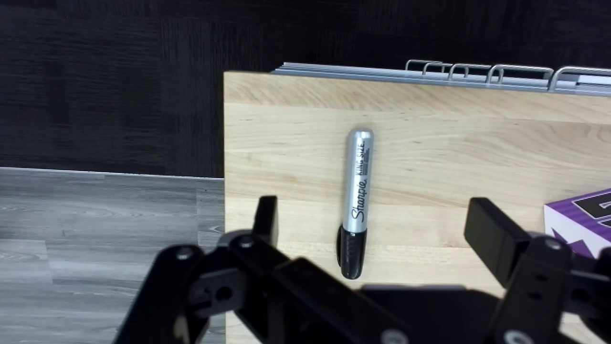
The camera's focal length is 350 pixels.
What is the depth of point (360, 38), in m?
1.074
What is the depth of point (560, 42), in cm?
108.9
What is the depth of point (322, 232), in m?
0.330
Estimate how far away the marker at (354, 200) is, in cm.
31.8
